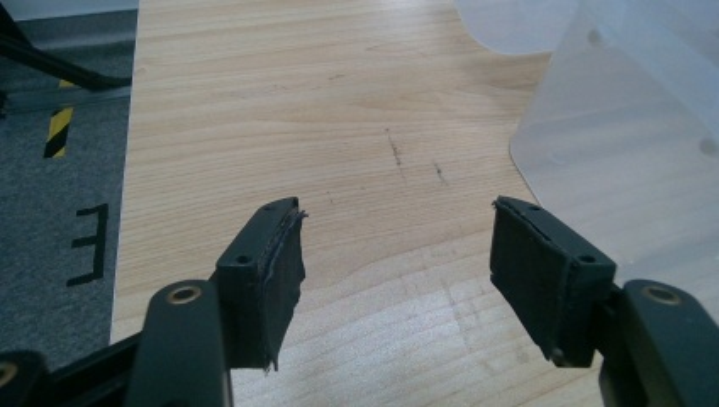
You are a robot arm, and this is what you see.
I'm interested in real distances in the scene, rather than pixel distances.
- distance between the spot at <267, 333> and the spot at <494, 55>: 27 centimeters.
- estimated depth of the spot at <336, 78>: 25 centimeters.
- the spot at <89, 78> camera range: 102 centimeters.
- the spot at <494, 55> observed depth: 28 centimeters.
- depth of the spot at <212, 380>: 5 centimeters.
- 3D distance between the spot at <460, 272> and the spot at <336, 78>: 15 centimeters.
